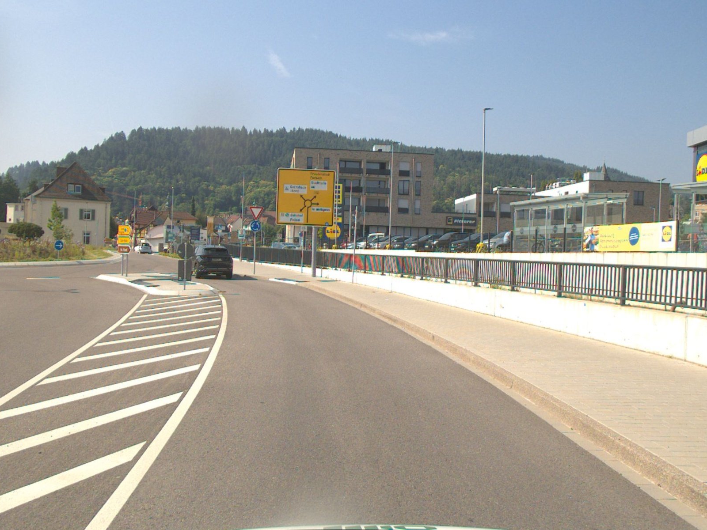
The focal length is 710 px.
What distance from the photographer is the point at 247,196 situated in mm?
39732

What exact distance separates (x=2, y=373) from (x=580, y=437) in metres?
6.99

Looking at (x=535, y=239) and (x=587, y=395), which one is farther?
(x=535, y=239)

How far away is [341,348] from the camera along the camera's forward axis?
1227 centimetres

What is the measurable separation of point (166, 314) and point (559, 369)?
454 inches

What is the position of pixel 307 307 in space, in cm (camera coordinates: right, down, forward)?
(-137, 119, 2100)

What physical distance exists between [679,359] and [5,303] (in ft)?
60.7

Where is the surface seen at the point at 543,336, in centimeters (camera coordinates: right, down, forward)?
(354, 127, 1336)

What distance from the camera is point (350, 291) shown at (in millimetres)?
25991

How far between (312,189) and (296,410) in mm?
31588

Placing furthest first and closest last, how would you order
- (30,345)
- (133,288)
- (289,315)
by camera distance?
(133,288)
(289,315)
(30,345)

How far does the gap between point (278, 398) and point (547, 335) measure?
733 centimetres

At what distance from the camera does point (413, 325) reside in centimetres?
1554

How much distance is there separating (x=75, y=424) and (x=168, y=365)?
11.5 feet

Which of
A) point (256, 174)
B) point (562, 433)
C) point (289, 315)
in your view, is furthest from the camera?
point (256, 174)

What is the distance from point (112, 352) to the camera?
11.2 meters

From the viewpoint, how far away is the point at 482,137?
42.0 meters

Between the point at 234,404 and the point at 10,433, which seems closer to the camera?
the point at 10,433

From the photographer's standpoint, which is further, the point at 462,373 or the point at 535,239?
the point at 535,239

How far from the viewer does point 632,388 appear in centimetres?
806

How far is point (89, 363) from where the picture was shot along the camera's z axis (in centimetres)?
1010

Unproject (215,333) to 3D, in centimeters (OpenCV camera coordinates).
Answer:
(-276, 130, 1429)

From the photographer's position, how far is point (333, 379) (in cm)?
921
